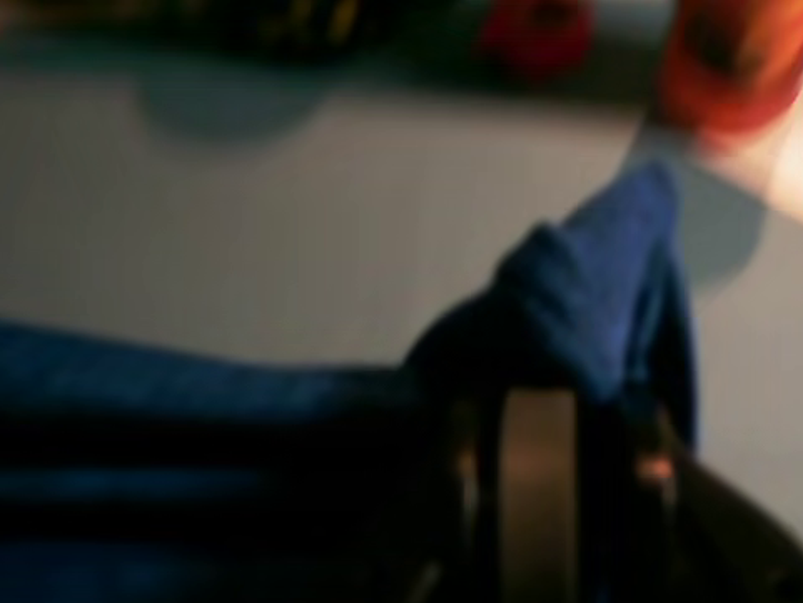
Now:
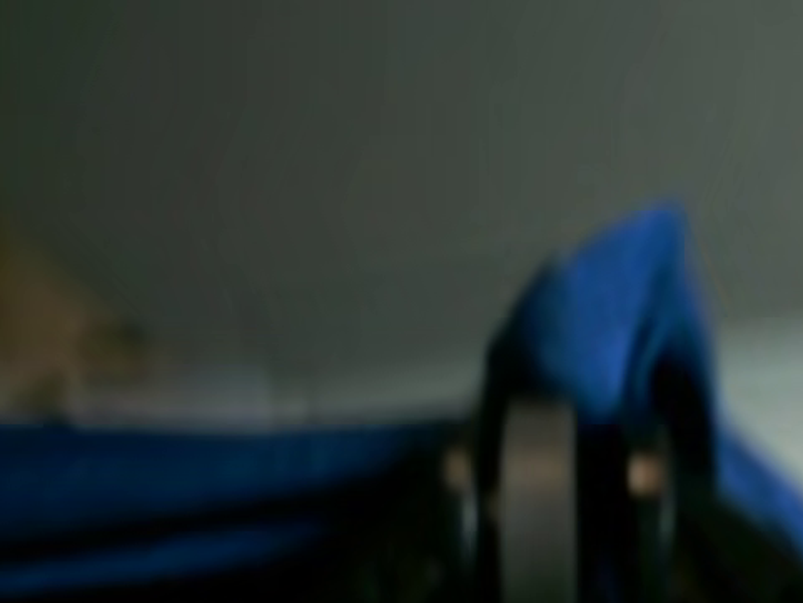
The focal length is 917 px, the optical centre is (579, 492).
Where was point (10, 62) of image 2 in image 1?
out of view
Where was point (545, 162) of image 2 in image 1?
out of view
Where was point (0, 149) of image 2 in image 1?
out of view
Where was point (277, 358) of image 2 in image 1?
out of view
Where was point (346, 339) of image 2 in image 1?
out of view
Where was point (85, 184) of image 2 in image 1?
out of view
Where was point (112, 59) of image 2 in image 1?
out of view
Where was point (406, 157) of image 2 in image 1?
out of view
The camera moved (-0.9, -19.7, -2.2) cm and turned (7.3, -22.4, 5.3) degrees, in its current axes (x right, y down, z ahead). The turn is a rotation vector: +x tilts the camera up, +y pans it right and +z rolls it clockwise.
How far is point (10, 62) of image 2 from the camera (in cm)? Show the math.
Same point in image 1: out of view, so can't triangulate
Estimated depth ~ 47.4 cm
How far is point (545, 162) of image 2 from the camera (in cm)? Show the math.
Same point in image 1: out of view, so can't triangulate
Estimated depth ~ 49.2 cm
